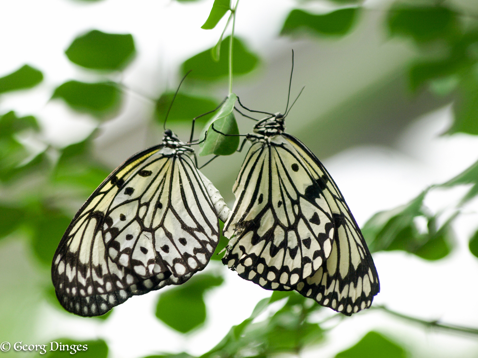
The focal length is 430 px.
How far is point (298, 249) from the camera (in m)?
0.155
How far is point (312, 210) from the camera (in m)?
0.157
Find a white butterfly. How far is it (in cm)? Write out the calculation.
Position in the image: (296, 225)
Edge pixels: (239, 102), (347, 314)
Size in the image = sqrt((347 - 239)^2 + (314 - 102)^2) = 238 px
Actual size: about 8.6 cm
Depth = focal length * actual size / size in the image = 430 * 8.6 / 238 = 15.5 cm
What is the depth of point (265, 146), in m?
0.160
